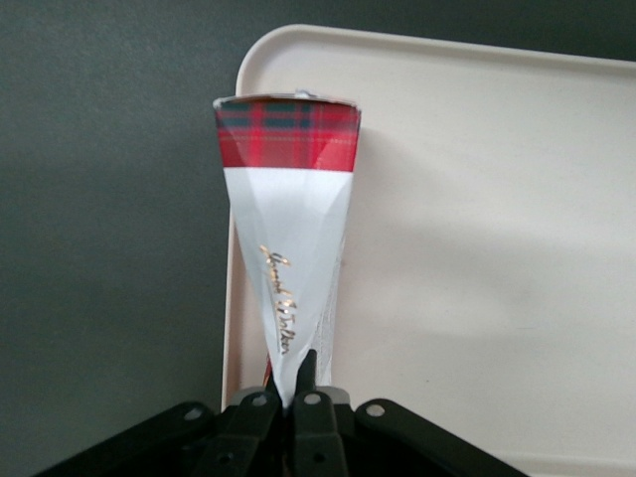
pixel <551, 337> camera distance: 25.4 cm
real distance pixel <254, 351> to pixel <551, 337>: 19.7 cm
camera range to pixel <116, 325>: 24.9 cm
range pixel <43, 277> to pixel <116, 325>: 5.3 cm
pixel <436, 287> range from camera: 24.6 cm
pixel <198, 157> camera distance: 22.7 cm
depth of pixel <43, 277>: 24.1 cm
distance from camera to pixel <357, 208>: 23.4 cm
